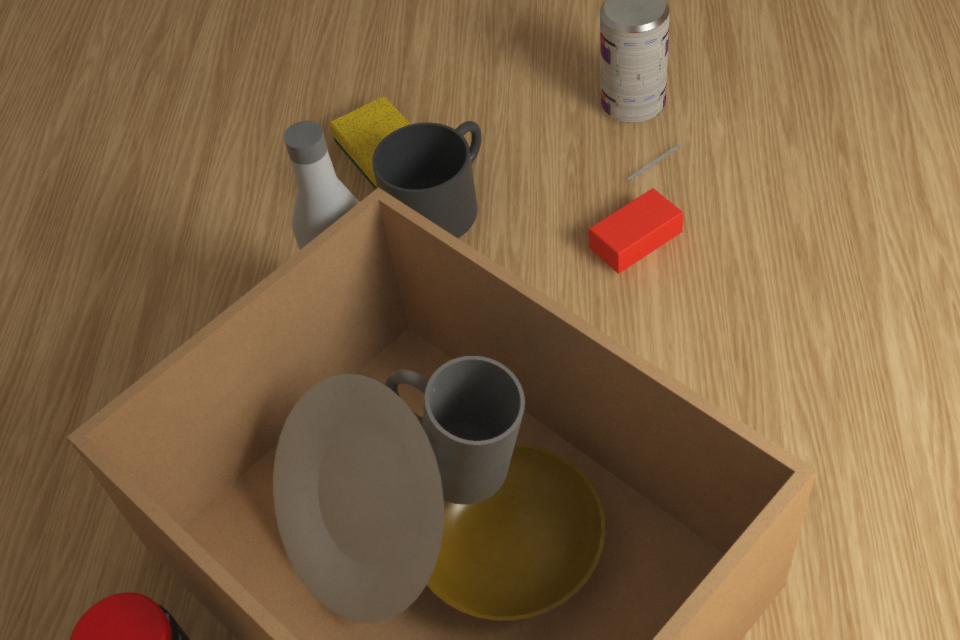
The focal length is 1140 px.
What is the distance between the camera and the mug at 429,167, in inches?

44.5 inches

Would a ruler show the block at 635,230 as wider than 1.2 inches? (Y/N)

Y

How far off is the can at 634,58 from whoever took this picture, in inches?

43.2 inches

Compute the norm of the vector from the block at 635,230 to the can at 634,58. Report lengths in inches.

7.0 inches

